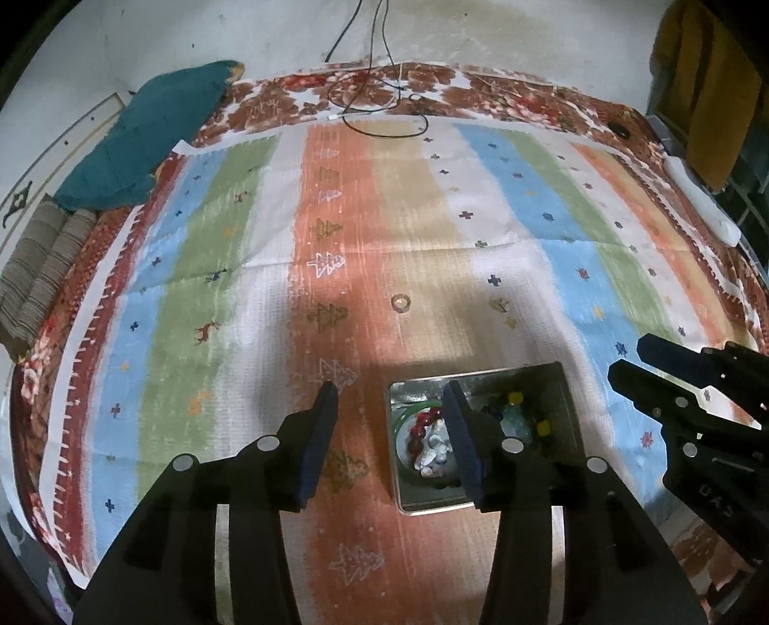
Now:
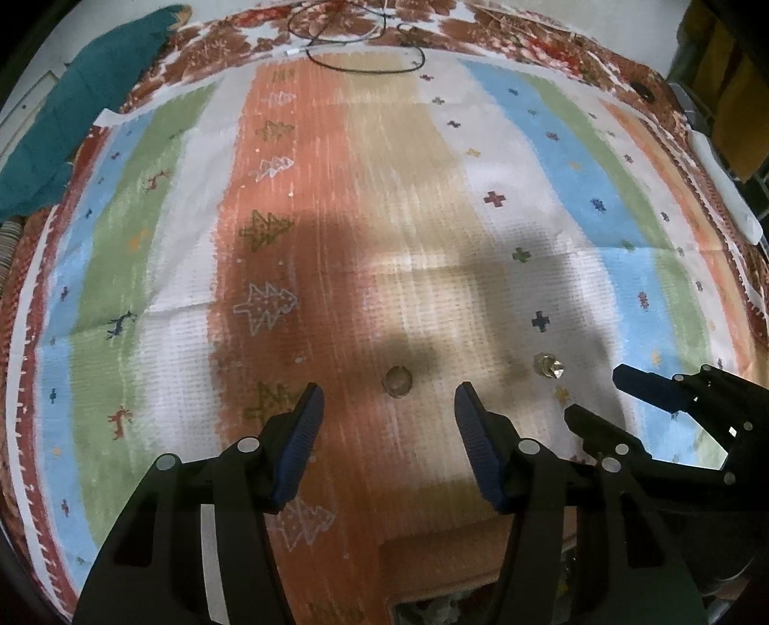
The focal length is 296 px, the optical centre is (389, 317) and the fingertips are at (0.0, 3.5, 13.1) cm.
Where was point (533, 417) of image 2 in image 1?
[489, 333]
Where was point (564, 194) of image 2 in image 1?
[518, 211]
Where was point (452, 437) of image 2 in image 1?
[434, 336]
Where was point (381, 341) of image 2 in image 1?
[392, 285]
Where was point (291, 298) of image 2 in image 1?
[342, 259]
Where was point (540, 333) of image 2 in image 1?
[494, 286]
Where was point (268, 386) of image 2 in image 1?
[324, 304]
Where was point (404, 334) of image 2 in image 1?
[406, 282]
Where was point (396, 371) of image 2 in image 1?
[400, 299]
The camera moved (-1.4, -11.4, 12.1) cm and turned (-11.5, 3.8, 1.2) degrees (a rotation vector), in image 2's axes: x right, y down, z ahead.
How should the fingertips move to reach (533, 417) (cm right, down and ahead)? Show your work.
Same point in image 1: (489, 333)
Lens distortion: too large to triangulate
Depth ≈ 17.6 cm
Right of the camera ≈ 9.7 cm
Down from the camera ≈ 6.8 cm
Offset = (right, down, depth) - fingertips = (9.7, 6.8, 17.6) - (0.0, 3.5, 13.1) = (9.7, 3.3, 4.5) cm
Between the fingers? no
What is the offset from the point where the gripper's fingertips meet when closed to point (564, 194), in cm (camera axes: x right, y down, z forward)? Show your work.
Same point in image 1: (518, 211)
Lens distortion: too large to triangulate
Depth ≈ 24.6 cm
Right of the camera ≈ 17.8 cm
Down from the camera ≈ -12.5 cm
Offset = (right, down, depth) - fingertips = (17.8, -12.5, 24.6) - (0.0, 3.5, 13.1) = (17.8, -16.0, 11.5) cm
Between the fingers? no
